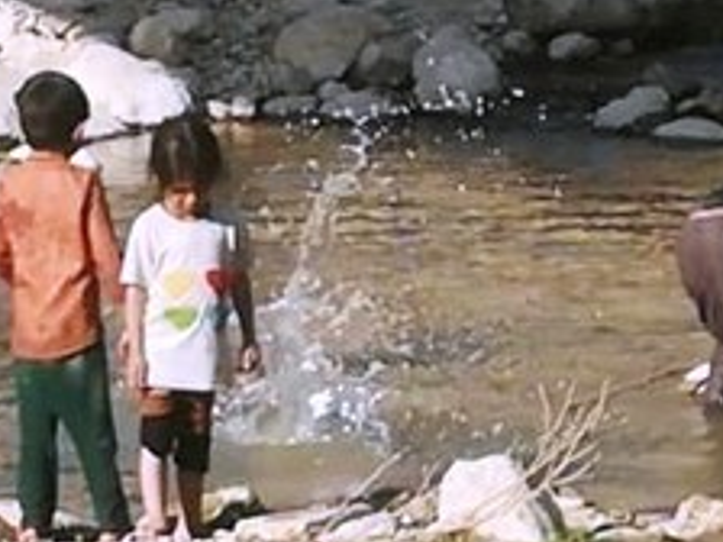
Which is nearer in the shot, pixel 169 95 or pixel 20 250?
pixel 20 250

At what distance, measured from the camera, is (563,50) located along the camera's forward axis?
57.8 ft

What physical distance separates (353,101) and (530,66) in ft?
3.80

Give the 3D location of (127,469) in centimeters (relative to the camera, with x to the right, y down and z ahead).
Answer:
(-71, 60, 947)

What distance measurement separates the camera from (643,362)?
10987 mm

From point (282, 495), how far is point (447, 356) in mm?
2146

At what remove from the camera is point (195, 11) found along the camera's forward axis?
17793 millimetres

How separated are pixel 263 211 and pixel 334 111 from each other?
2676mm

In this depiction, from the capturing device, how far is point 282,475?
9522 millimetres

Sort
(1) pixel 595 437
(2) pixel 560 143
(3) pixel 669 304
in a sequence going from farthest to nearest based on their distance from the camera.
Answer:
(2) pixel 560 143, (3) pixel 669 304, (1) pixel 595 437

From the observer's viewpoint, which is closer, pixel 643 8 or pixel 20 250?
pixel 20 250

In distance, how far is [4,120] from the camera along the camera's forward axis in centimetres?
1590

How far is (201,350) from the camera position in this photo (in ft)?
25.7

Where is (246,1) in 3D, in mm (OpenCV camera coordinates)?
(-669, -1576, 18152)

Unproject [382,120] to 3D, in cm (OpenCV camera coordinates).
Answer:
(11, -82, 1684)

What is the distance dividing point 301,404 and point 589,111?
6788 millimetres

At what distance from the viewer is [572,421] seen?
383 inches

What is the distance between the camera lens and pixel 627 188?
1488 centimetres

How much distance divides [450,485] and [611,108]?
9218 millimetres

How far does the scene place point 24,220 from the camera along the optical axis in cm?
773

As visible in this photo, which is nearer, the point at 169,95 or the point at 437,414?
the point at 437,414

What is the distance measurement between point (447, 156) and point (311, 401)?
552 centimetres

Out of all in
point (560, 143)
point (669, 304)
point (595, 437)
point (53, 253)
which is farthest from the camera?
point (560, 143)
